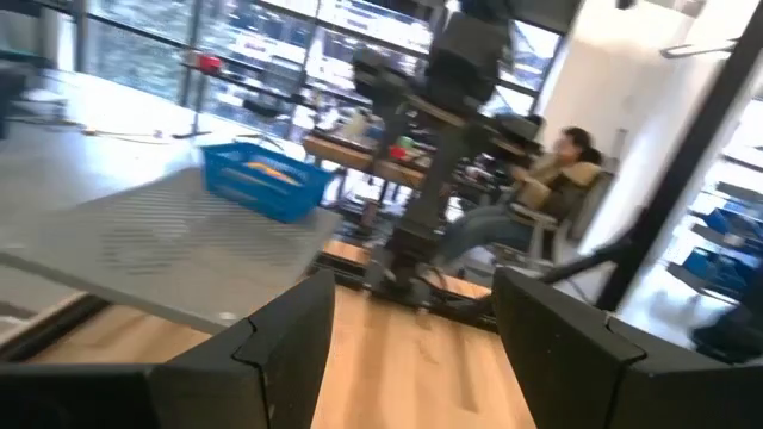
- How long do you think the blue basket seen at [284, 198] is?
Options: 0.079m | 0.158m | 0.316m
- 0.158m
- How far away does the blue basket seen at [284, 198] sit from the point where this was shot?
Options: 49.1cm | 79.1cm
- 49.1cm
